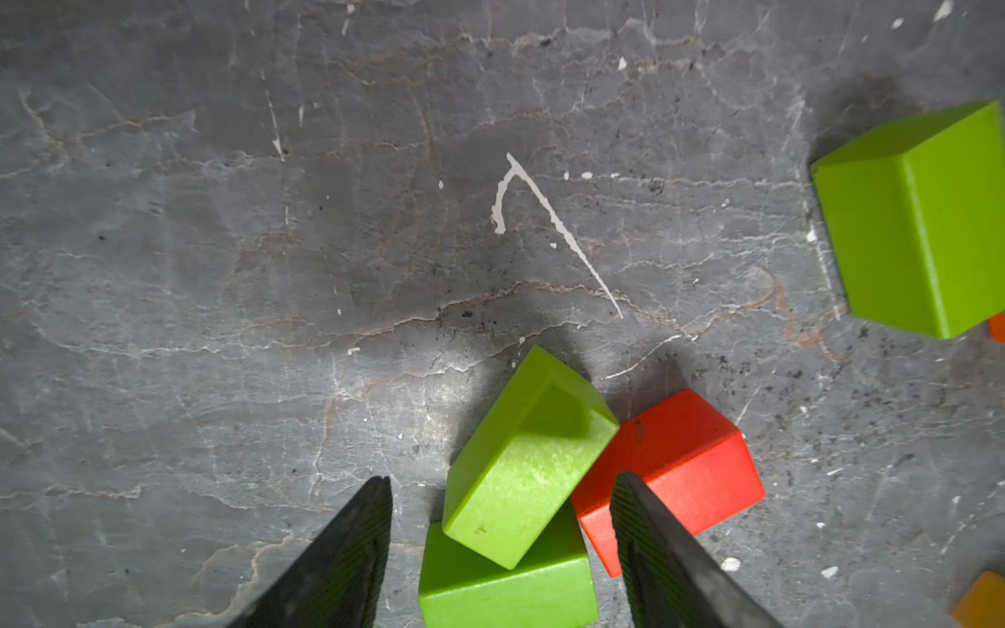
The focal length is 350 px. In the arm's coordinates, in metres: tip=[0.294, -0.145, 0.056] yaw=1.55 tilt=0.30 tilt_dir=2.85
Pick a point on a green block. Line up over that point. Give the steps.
Green block: at (912, 184)
Spot straight below the gripper: (497, 464)
Offset right in the image ~ 0.118 m
Offset up in the image ~ 0.079 m
Image right, in the arm's axes = (cos(yaw), sin(yaw)) = (cos(1.55), sin(1.55)) = (0.021, 1.000)
Image up, in the arm's axes = (-sin(yaw), cos(yaw)) = (-1.000, 0.021)
Move = offset right * image right + offset up * image up = 0.118 * (0.021, 1.000) + 0.079 * (-1.000, 0.021) = (-0.077, 0.120) m
Target = tip + move = (0.294, -0.145) + (-0.077, 0.120) = (0.217, -0.025) m
Distance to move = sqrt((-0.077)**2 + 0.120**2) = 0.143 m
Lined up already (within 0.02 m)? 0.143 >= 0.02, so no
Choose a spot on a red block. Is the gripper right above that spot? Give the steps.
Red block: at (682, 446)
Spot straight below the gripper: (497, 464)
Offset right in the image ~ 0.063 m
Offset up in the image ~ 0.000 m
Image right, in the arm's axes = (cos(yaw), sin(yaw)) = (cos(1.55), sin(1.55)) = (0.021, 1.000)
Image up, in the arm's axes = (-sin(yaw), cos(yaw)) = (-1.000, 0.021)
Move = offset right * image right + offset up * image up = 0.063 * (0.021, 1.000) + 0.000 * (-1.000, 0.021) = (0.001, 0.063) m
Target = tip + move = (0.294, -0.145) + (0.001, 0.063) = (0.295, -0.082) m
Distance to move = sqrt(0.001**2 + 0.063**2) = 0.063 m
Lined up (within 0.02 m)? 0.063 >= 0.02, so no
